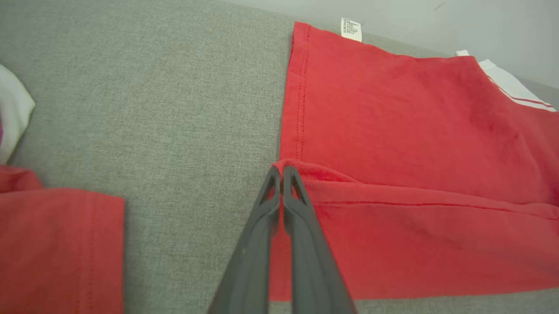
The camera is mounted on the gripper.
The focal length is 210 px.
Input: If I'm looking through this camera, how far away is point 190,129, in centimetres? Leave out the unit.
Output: 15.3
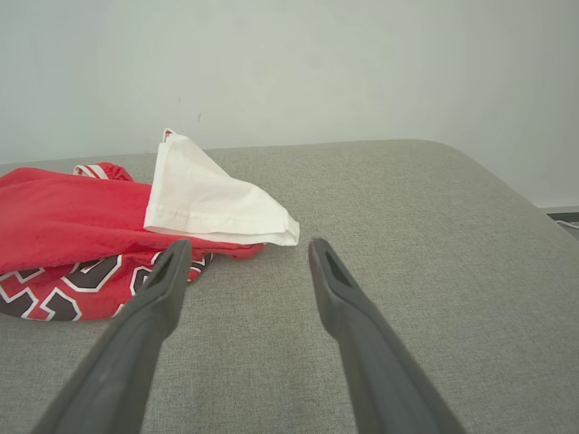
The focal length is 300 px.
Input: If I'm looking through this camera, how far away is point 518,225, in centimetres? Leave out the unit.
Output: 33.5
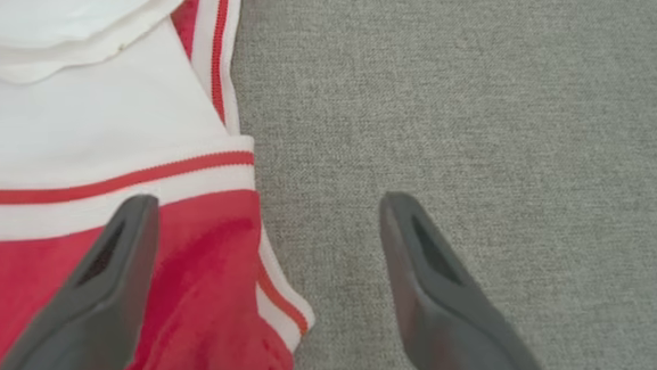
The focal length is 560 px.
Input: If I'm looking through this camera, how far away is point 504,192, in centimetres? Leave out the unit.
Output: 17.7
